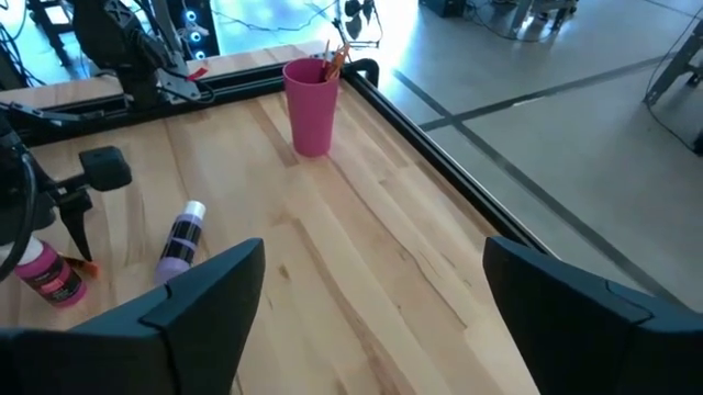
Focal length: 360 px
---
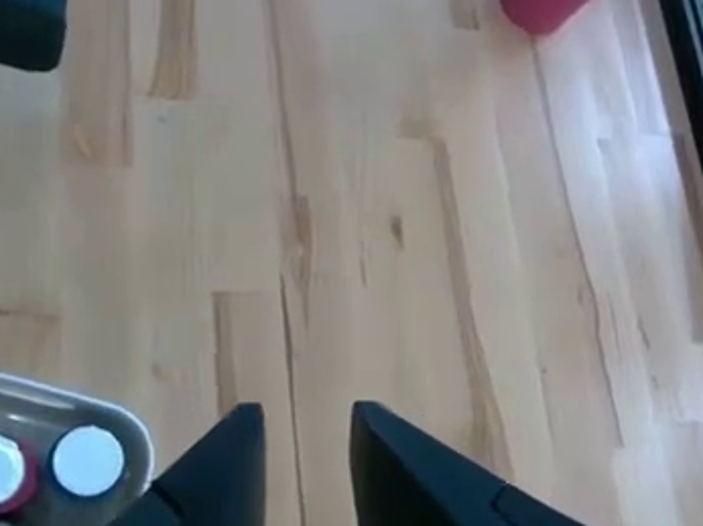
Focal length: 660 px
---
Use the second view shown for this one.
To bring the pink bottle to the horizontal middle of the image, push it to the left.
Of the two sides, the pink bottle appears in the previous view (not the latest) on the left.
